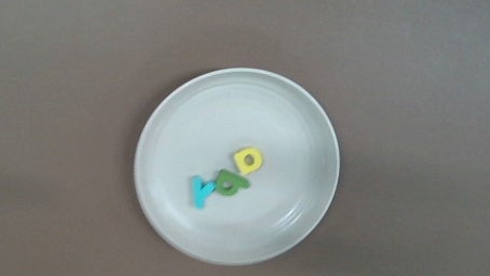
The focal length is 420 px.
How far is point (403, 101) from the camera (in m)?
0.41
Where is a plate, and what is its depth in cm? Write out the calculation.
Location: (228, 111)
Edge pixels: (135, 166), (338, 166)
Span in pixels = 338 - 135 = 203 px
Real span ≈ 19.7 cm
Distance from the camera = focal length * real span / span in pixels = 420 * 19.7 / 203 = 40.8 cm
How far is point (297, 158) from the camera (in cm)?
42.5
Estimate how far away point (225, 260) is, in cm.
44.3
